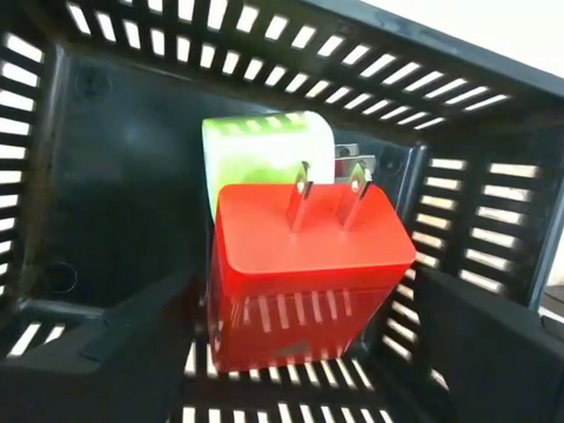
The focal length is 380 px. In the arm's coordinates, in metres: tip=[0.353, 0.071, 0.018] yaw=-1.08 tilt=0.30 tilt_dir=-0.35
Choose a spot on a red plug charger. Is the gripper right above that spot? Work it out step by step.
Red plug charger: pixel (301, 276)
Going straight down, the gripper lands at: (309, 281)
Gap right in the picture ≈ -0.010 m
Gap up in the picture ≈ 0.010 m
Picture right, in the arm's axes = (cos(yaw), sin(yaw)) = (cos(-1.08), sin(-1.08)) = (0.471, -0.882)
Picture up, in the arm's axes = (-sin(yaw), cos(yaw)) = (0.882, 0.471)
Move = gap right * picture right + gap up * picture up = -0.010 * (0.471, -0.882) + 0.010 * (0.882, 0.471) = (0.004, 0.014) m
Goal = tip + move = (0.353, 0.071) + (0.004, 0.014) = (0.357, 0.085) m
Distance to move = sqrt(0.004^2 + 0.014^2) = 0.015 m
Lined up (within 0.02 m)? 0.015 < 0.02, so yes
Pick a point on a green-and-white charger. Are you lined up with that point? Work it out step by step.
Green-and-white charger: pixel (260, 147)
Going straight down, the gripper lands at: (309, 281)
Gap right in the picture ≈ -0.015 m
Gap up in the picture ≈ 0.038 m
Picture right, in the arm's axes = (cos(yaw), sin(yaw)) = (cos(-1.08), sin(-1.08)) = (0.471, -0.882)
Picture up, in the arm's axes = (-sin(yaw), cos(yaw)) = (0.882, 0.471)
Move = gap right * picture right + gap up * picture up = -0.015 * (0.471, -0.882) + 0.038 * (0.882, 0.471) = (0.026, 0.031) m
Goal = tip + move = (0.353, 0.071) + (0.026, 0.031) = (0.379, 0.102) m
Distance to move = sqrt(0.026^2 + 0.031^2) = 0.040 m
Lined up (within 0.02 m)? 0.040 >= 0.02, so no
